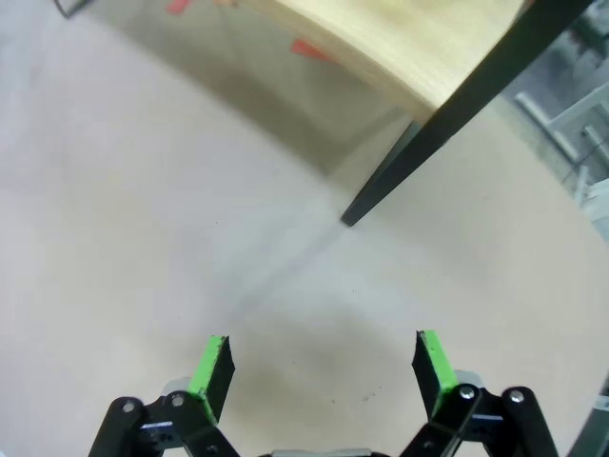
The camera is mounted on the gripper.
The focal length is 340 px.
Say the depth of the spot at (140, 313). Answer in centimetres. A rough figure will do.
Roughly 24 centimetres.

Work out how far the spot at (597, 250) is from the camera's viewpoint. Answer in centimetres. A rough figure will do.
Roughly 31 centimetres.

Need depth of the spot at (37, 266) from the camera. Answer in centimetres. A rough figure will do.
Roughly 24 centimetres.

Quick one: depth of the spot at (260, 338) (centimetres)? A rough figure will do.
Roughly 25 centimetres.

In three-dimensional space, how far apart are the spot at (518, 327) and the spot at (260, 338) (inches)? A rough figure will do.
Roughly 10 inches.

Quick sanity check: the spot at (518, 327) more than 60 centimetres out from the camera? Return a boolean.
False

